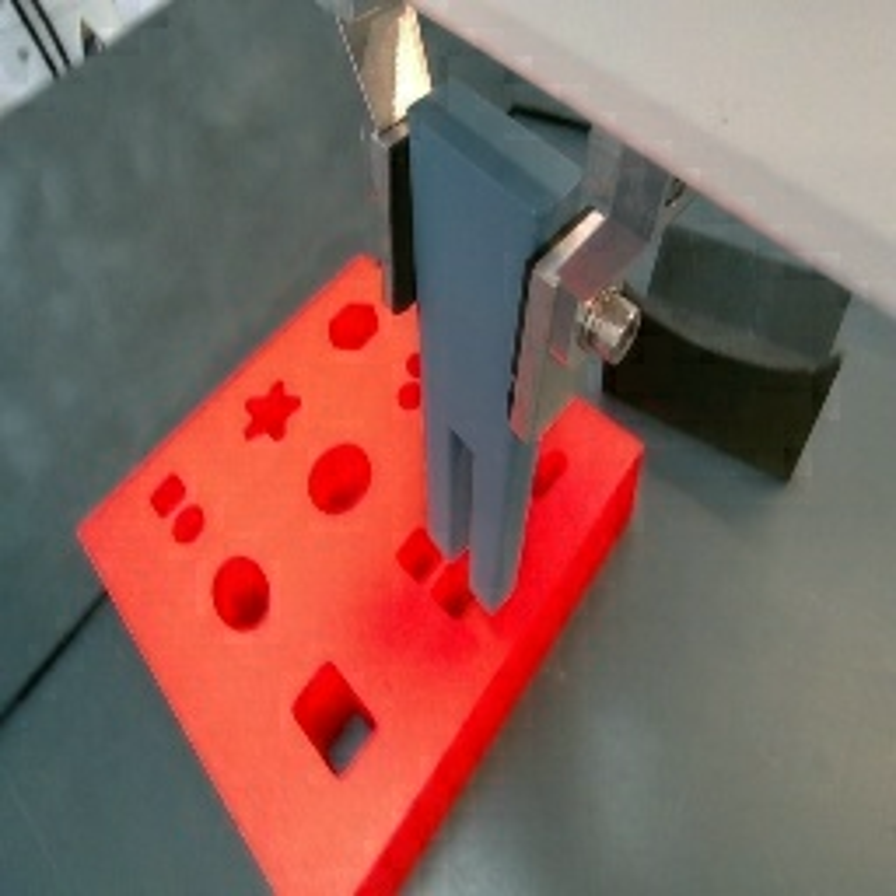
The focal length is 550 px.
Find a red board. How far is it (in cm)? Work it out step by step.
Position in the image: (274, 568)
Edge pixels: (148, 459), (512, 702)
Size in pixels = sqrt((512 - 148)^2 + (702 - 459)^2) = 438 px
Physical size ≈ 24.1 cm
Distance from the camera = focal length * physical size / size in pixels = 550 * 24.1 / 438 = 30.3 cm
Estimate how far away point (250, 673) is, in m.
0.259
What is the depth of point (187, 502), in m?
0.315
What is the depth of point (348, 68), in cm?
46.7
